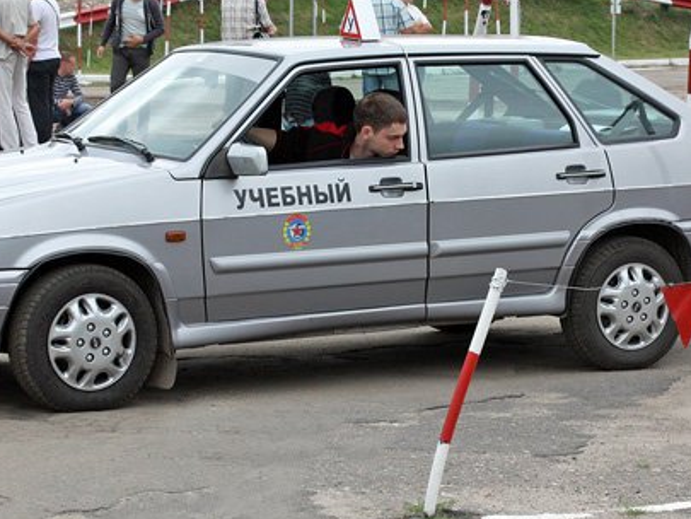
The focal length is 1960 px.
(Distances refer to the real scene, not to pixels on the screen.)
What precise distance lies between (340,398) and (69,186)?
1.57 meters

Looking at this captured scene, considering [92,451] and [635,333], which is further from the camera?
[635,333]

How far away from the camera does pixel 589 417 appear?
28.0 ft

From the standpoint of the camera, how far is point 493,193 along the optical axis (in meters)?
9.20

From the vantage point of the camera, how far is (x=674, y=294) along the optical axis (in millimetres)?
9227

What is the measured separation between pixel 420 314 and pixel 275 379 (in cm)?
81

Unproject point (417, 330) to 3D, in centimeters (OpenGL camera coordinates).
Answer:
(40, -39, -1091)

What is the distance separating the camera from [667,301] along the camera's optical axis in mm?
9267

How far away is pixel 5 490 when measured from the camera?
7.15 meters

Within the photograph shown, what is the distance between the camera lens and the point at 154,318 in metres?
8.58

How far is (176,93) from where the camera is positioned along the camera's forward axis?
9310mm

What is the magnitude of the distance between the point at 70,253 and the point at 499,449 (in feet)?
6.55

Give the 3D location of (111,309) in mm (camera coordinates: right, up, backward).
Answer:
(-1002, -216, -8438)

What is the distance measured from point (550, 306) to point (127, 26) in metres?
11.5

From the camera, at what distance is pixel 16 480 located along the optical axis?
23.9 feet

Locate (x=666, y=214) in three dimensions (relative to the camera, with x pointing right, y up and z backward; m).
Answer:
(1.57, 0.22, -9.57)

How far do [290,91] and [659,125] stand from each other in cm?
199

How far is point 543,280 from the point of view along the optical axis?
9.36 m

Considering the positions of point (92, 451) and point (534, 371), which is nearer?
point (92, 451)

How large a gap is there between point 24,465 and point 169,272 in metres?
1.34
